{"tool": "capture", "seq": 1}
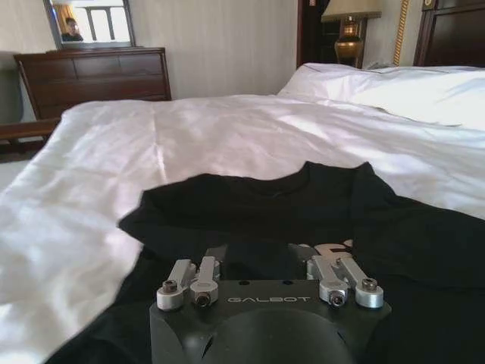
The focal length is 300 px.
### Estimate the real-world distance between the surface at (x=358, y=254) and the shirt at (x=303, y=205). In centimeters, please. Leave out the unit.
11.8

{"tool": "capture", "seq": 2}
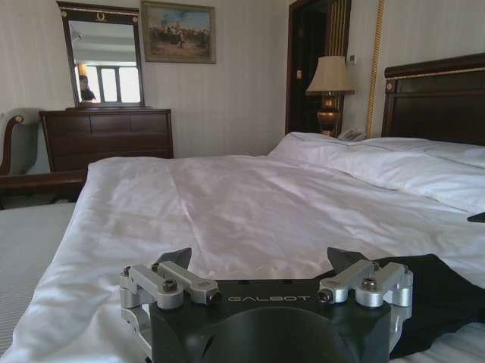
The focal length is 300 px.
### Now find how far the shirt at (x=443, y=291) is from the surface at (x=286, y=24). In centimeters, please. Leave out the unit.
391.6

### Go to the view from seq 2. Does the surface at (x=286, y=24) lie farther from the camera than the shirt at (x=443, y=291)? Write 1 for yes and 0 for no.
1

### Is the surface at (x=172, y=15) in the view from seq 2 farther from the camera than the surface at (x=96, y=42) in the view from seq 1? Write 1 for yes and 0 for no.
1

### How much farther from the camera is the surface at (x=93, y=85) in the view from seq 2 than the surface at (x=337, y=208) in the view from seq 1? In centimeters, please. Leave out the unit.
268.8

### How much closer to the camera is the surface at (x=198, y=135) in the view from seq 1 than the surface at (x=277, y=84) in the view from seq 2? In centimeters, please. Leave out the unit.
308.6

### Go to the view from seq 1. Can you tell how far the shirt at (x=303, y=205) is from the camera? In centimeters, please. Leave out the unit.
42.6

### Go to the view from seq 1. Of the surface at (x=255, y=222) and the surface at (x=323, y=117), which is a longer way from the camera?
surface at (x=323, y=117)

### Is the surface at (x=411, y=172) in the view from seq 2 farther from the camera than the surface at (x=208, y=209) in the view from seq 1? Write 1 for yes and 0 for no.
1

